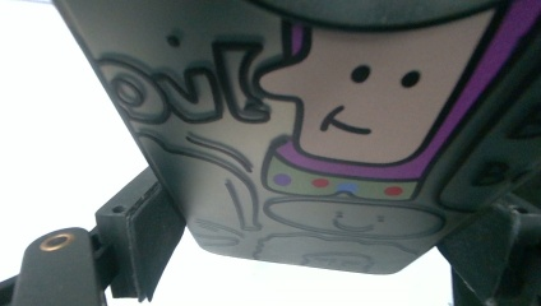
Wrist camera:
From the viewpoint of this photo, pixel (93, 157) is 18 centimeters away.
The real-world distance between pixel (93, 157) and pixel (322, 286) is approximately 16 centimeters.
Pixel (52, 115) is at a depth of 19 centimeters.
The direct distance between pixel (177, 171) and pixel (52, 115) works out to 18 centimeters.
Pixel (33, 111) sits deeper in the scene than pixel (430, 287), by 5 centimeters.
The depth of pixel (513, 286) is 6 centimeters.
Seen from the camera, pixel (322, 286) lies at a depth of 15 centimeters.
From where the picture was taken, pixel (177, 171) is about 6 centimeters away.
